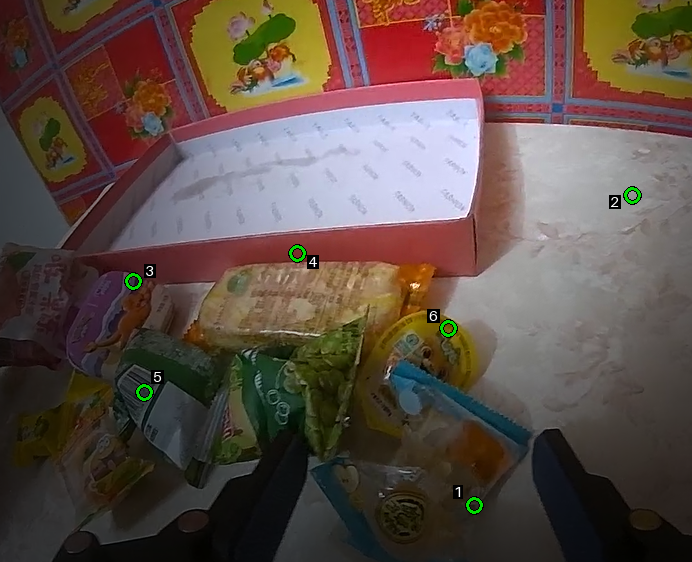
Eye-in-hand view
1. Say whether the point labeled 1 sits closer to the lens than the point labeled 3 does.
yes
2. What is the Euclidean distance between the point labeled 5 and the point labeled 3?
87 millimetres
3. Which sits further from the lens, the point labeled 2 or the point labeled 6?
the point labeled 2
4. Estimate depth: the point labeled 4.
186 millimetres
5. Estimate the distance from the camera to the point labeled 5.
140 millimetres
